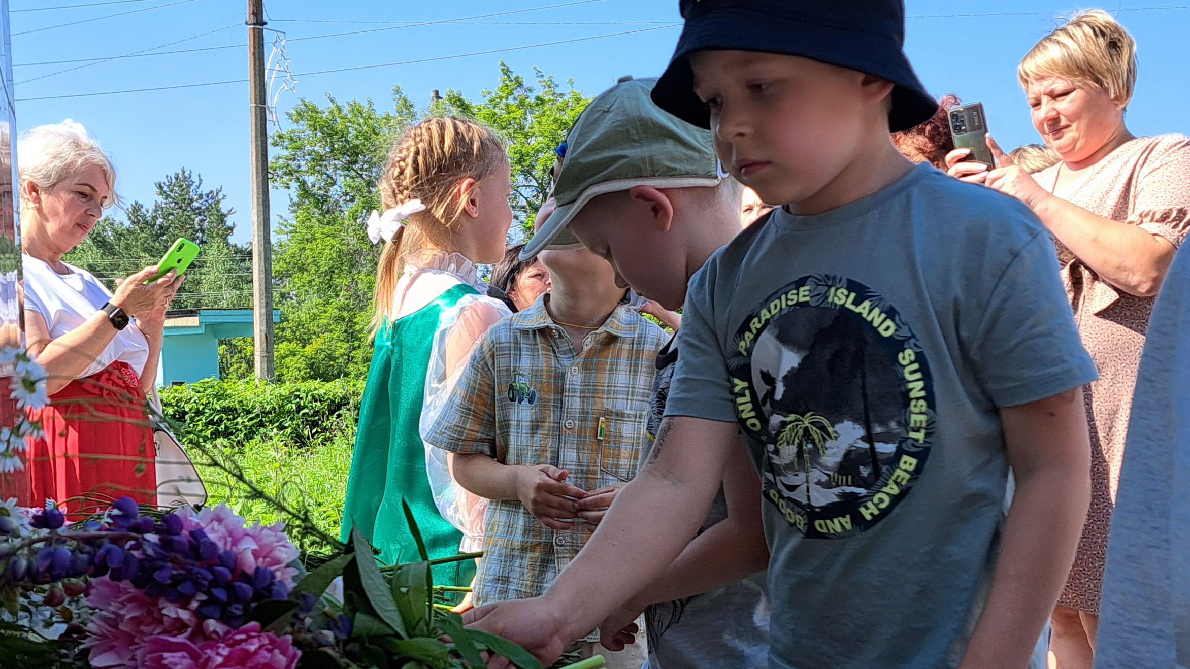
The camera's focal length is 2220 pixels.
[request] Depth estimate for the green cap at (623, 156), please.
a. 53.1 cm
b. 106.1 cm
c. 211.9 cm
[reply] c. 211.9 cm
